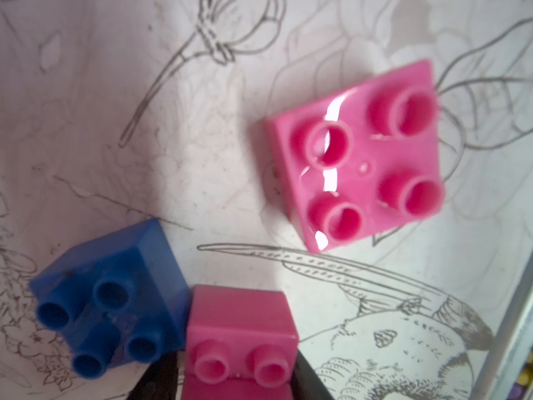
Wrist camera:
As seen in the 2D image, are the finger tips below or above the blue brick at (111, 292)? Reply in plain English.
In the 2D image, the finger tips are below the blue brick at (111, 292).
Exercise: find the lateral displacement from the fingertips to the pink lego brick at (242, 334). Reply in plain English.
Seen from the wrist camera, the pink lego brick at (242, 334) is offset from the fingertips by 0.3 centimeters right.
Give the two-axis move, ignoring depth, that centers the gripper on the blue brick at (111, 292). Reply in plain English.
To point right at the blue brick at (111, 292), I need to shift 3.2 centimeters left and 4.2 centimeters up.
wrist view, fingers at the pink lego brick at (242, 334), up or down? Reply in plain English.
In the gripper's camera frame, the direction toward the pink lego brick at (242, 334) is up.
